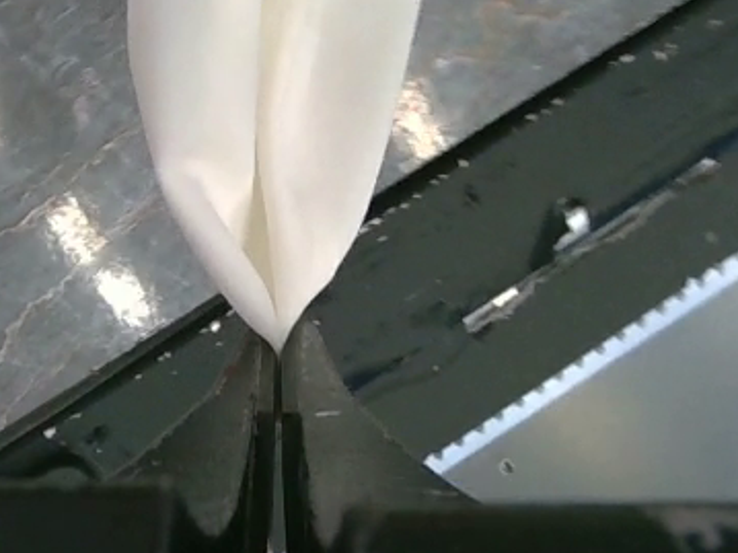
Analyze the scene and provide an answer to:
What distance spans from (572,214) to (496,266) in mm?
38

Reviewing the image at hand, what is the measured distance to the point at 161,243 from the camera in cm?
28.8

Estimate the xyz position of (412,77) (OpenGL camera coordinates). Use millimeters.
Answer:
(15, 73, -294)

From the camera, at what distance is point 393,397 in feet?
1.134

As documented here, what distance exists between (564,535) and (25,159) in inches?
10.27

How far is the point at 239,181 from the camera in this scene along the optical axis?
128 millimetres

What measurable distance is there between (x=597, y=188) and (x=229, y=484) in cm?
29.0

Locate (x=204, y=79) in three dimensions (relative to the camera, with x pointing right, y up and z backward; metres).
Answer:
(-0.025, 0.030, -0.119)

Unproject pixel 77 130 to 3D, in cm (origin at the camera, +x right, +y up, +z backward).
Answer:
(-9.8, 4.9, -26.1)

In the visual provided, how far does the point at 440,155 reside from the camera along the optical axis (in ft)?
1.024

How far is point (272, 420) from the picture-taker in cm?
9.8

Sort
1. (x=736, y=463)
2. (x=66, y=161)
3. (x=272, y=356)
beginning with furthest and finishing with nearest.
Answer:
(x=736, y=463), (x=66, y=161), (x=272, y=356)

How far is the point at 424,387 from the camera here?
34.9 centimetres

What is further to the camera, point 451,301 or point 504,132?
point 451,301

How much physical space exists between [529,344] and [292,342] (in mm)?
245

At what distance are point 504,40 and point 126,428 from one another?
0.681 ft

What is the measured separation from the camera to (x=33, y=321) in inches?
11.15

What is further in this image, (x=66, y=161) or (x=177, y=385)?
(x=177, y=385)

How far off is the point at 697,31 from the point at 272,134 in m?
0.252

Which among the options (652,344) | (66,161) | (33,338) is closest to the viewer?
(66,161)

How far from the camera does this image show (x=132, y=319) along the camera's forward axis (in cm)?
29.6

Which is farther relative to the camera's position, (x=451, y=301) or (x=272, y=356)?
(x=451, y=301)

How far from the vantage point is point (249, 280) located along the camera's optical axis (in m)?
0.129
